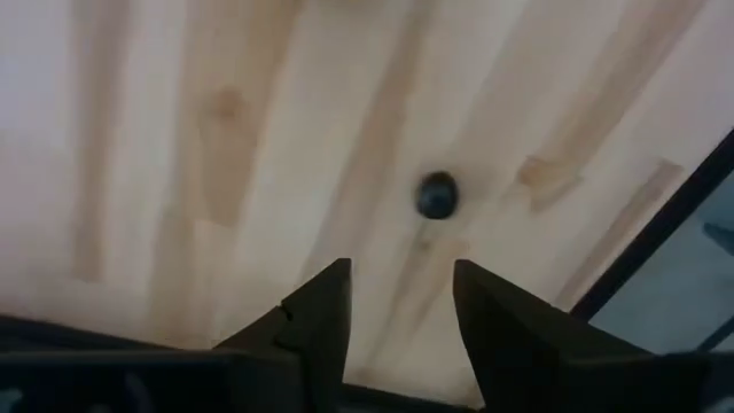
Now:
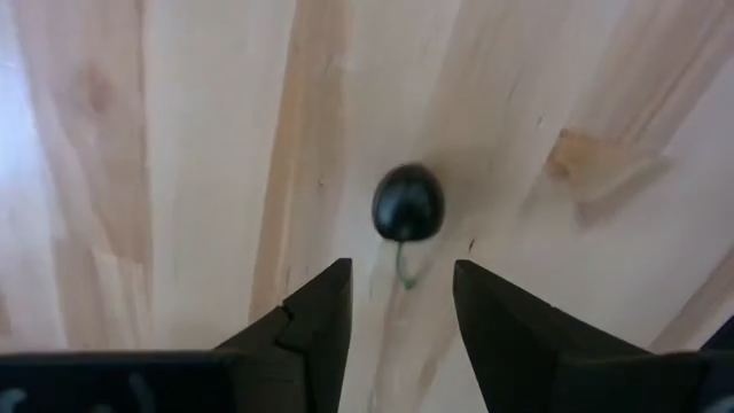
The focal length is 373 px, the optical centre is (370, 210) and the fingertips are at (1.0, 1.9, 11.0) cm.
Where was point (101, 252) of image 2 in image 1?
[200, 220]
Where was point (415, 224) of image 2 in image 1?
[440, 209]
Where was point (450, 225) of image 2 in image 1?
[457, 210]
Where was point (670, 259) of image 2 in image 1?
[576, 237]
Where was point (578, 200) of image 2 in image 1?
[532, 198]
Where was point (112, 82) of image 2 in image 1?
[245, 100]
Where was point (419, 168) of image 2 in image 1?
[446, 175]
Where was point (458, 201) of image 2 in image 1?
[464, 195]
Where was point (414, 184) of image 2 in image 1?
[445, 184]
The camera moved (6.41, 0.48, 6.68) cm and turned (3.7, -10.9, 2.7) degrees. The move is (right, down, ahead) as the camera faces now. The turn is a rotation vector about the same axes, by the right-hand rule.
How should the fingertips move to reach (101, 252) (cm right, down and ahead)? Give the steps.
In image 1: (200, 220)
Lens distortion: small
Corrected for the turn = (200, 220) rotated by (-3.7, 10.9, -2.7) degrees = (280, 249)
Parallax in x = 280 - 101 = 179 px
Pixels from centre = 280 - 370 = -90 px
Depth = (focal length * move right - pixels from centre * move ahead) / parallax = (373 * 6.41 - (-90) * 6.68) / 179 = (2390.93 - (-601.2)) / 179 = 2992.13 / 179 = 16.7 cm
Right of the camera: about -12.2 cm
Down from the camera: about 1.9 cm
From the fingertips = (right, down, depth) - fingertips = (-12.2, 1.9, 16.7) - (1.0, 1.9, 11.0) = (-13.2, 0.0, 5.7) cm
Between the fingers? no
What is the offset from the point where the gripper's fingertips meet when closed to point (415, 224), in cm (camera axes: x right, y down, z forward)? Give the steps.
In image 1: (440, 209)
Lens distortion: small
Corrected for the turn = (440, 209) rotated by (-3.7, 10.9, -2.7) degrees = (518, 229)
Parallax in x = 518 - 415 = 103 px
Pixels from centre = 518 - 370 = 148 px
Depth = (focal length * move right - pixels from centre * move ahead) / parallax = (373 * 6.41 - 148 * 6.68) / 103 = (2390.93 - 988.64) / 103 = 1402.29 / 103 = 13.6 cm
Right of the camera = (x - centre x) * depth / focal length = (415 - 370) * 13.6 / 373 = 1.6 cm
Down from the camera = (y - centre y) * depth / focal length = (224 - 210) * 13.6 / 373 = 0.5 cm
From the fingertips = (right, down, depth) - fingertips = (1.6, 0.5, 13.6) - (1.0, 1.9, 11.0) = (0.6, -1.4, 2.6) cm
Between the fingers? no
